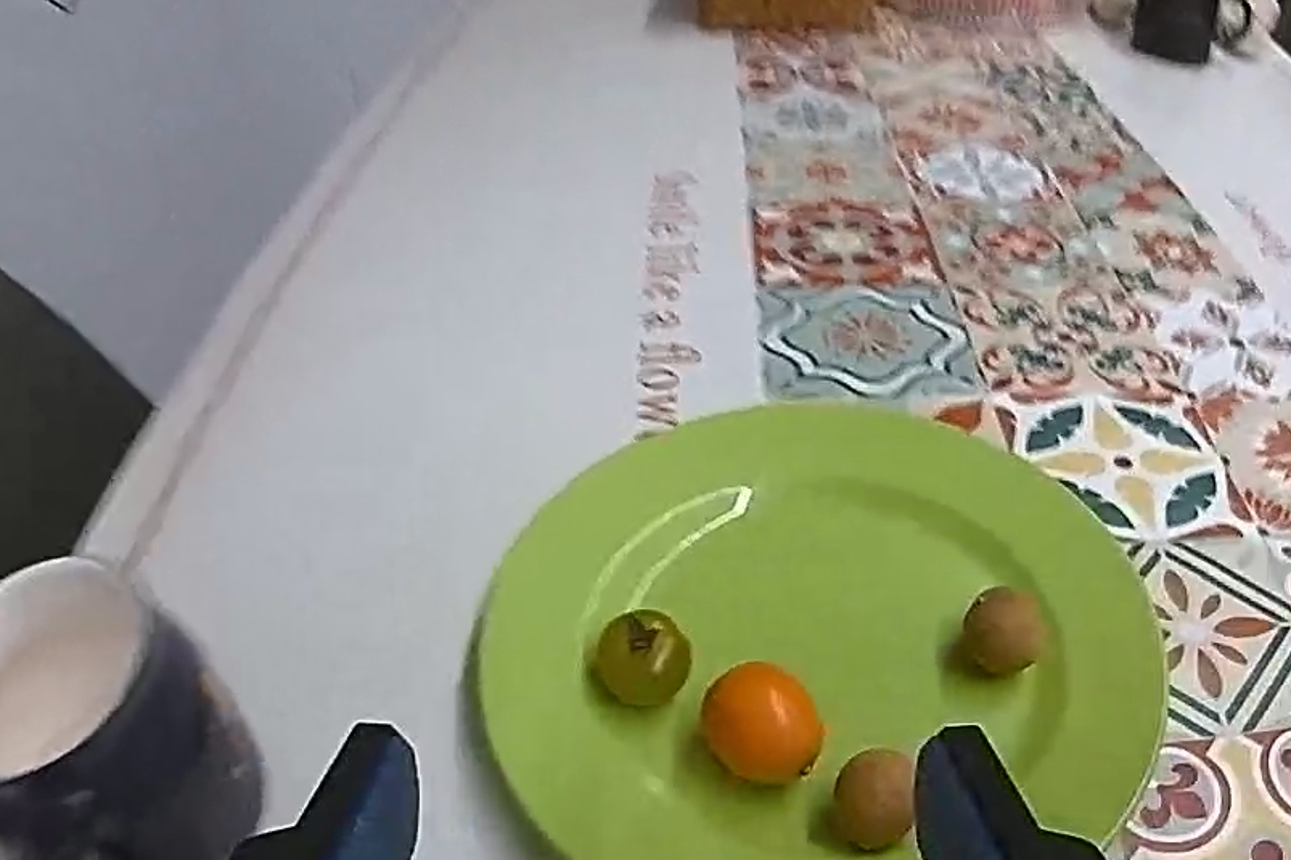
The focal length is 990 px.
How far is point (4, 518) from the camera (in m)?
0.385
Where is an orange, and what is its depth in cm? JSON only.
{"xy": [761, 722], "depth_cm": 27.1}
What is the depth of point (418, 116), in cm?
71.5
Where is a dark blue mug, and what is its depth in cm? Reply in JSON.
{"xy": [82, 722], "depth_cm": 21.8}
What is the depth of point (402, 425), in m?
0.429
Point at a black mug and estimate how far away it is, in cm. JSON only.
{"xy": [1190, 4], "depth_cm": 73.3}
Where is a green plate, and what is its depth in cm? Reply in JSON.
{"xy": [823, 540], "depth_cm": 35.5}
